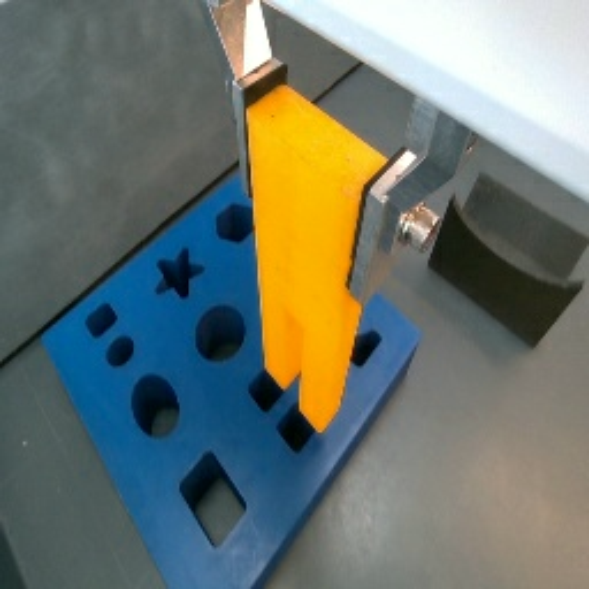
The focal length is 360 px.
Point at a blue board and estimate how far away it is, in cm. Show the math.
Pixel: (162, 366)
Edges: (92, 294), (328, 484)
Size in the image = sqrt((328 - 92)^2 + (484 - 294)^2) = 303 px
Actual size ≈ 23.3 cm
Depth = focal length * actual size / size in the image = 360 * 23.3 / 303 = 27.7 cm
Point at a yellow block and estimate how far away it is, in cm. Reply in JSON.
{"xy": [309, 176], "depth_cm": 12.5}
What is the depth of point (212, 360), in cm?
33.9
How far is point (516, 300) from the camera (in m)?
0.33
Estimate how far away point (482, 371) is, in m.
0.33
